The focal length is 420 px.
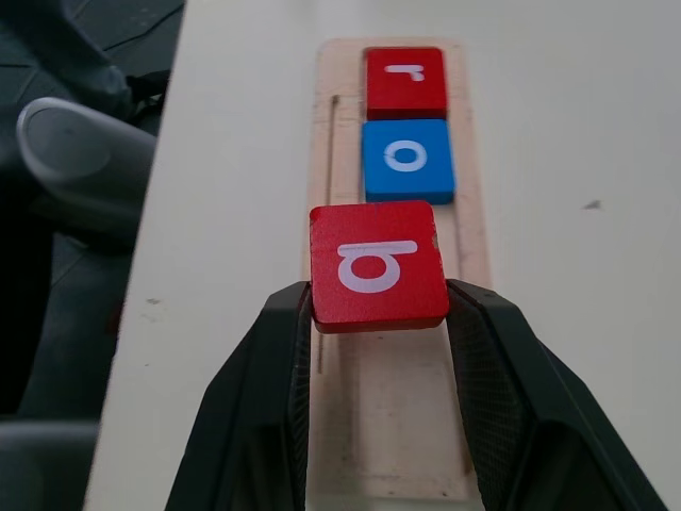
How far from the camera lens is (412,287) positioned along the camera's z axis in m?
0.098

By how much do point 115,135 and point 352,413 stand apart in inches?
12.39

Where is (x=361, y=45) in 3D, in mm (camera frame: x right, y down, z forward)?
(12, -95, 190)

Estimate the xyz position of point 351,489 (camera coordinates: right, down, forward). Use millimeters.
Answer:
(5, 65, 114)

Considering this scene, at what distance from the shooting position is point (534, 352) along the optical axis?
0.068 meters

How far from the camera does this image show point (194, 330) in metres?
0.147

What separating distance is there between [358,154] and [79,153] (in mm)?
251

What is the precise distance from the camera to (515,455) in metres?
0.063

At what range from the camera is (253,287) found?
152mm

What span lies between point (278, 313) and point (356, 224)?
1.40 inches

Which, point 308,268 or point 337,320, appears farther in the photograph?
point 308,268

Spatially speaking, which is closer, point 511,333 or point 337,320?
point 511,333

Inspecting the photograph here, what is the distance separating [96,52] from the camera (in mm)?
980

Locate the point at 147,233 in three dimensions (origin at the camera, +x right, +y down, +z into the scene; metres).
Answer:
(-0.073, -0.008, 0.162)

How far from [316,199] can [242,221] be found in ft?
0.099

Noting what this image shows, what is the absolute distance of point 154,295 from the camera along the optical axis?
152 mm

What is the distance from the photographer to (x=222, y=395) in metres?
0.065

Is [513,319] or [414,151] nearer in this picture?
[513,319]

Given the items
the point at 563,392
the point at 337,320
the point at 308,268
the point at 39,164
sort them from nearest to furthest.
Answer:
the point at 563,392 < the point at 337,320 < the point at 308,268 < the point at 39,164

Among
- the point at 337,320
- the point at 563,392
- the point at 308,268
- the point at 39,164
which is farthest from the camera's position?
the point at 39,164

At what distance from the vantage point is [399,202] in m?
0.109

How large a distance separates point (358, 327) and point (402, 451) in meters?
0.045

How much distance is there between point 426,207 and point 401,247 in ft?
0.045
